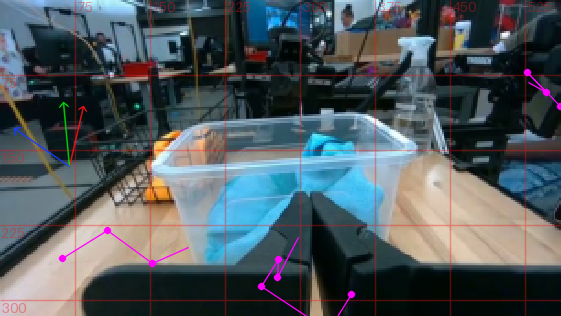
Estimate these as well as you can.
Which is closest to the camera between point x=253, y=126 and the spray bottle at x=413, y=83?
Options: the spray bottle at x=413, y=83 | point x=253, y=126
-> point x=253, y=126
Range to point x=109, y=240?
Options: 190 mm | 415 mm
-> 415 mm
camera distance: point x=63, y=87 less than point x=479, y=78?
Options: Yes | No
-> No
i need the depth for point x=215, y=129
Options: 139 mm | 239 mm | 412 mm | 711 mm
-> 412 mm
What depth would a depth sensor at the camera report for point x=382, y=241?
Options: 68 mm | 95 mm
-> 68 mm
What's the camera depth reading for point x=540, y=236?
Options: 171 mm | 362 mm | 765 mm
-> 362 mm
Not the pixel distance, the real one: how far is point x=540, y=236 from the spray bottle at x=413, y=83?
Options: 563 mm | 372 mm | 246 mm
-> 372 mm
